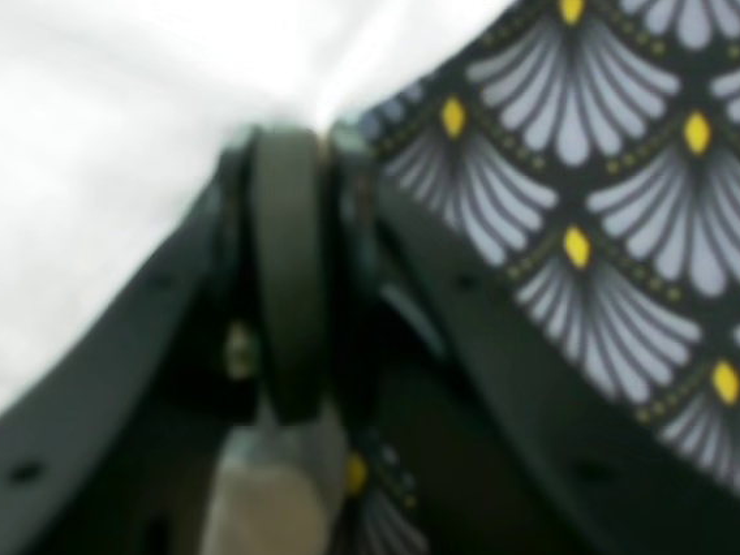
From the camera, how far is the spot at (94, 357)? 0.071 m
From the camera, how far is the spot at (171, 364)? 0.073 m
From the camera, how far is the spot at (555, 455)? 0.063 m
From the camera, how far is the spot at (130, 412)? 0.064 m
